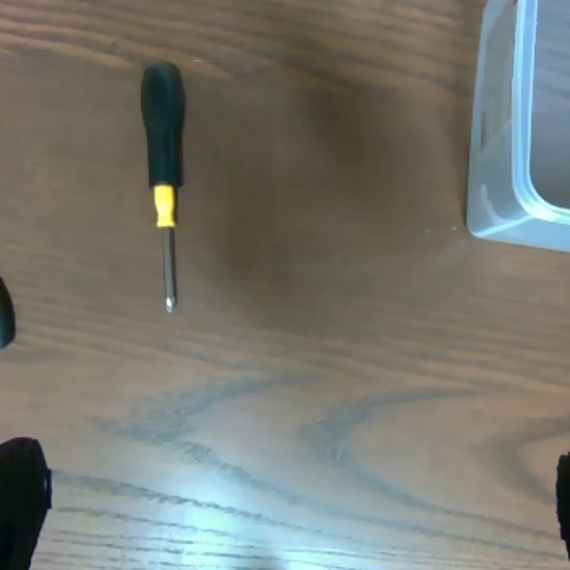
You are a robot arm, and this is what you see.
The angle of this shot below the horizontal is 83 deg.
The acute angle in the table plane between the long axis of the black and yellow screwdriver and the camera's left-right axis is 90 deg.
